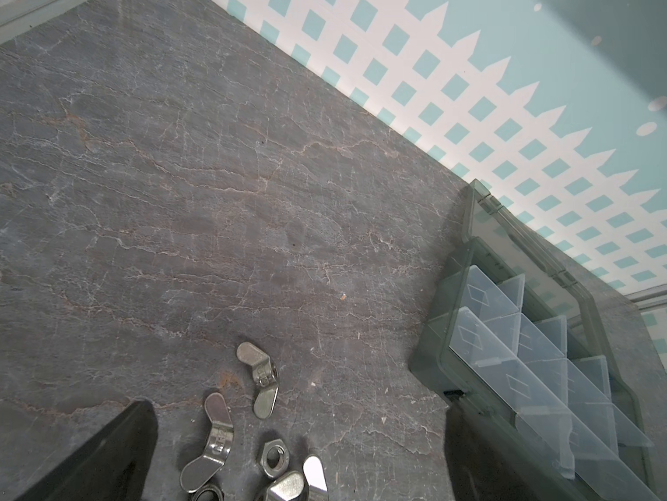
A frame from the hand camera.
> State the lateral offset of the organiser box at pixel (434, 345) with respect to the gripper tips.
14.0 cm right
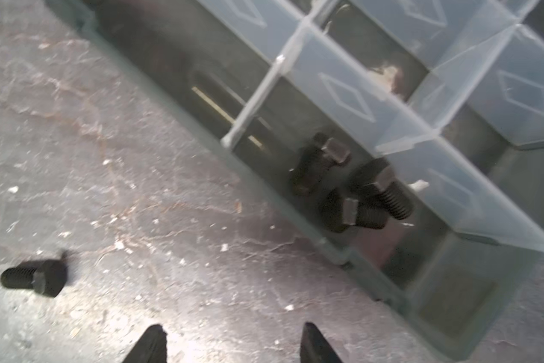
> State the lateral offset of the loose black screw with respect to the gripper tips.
10.7 cm left
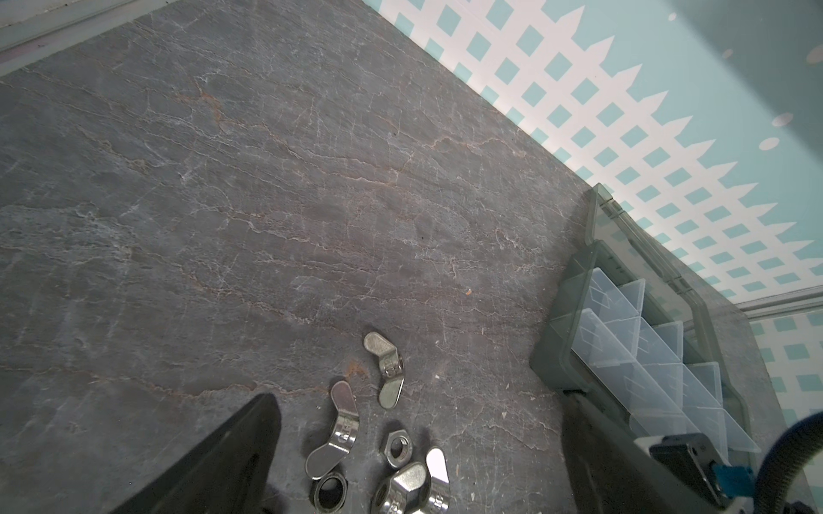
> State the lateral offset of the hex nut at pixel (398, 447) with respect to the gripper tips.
1.3 cm left
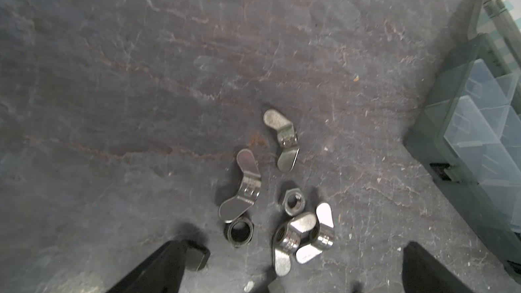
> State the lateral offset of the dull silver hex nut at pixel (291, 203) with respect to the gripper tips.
0.3 cm right
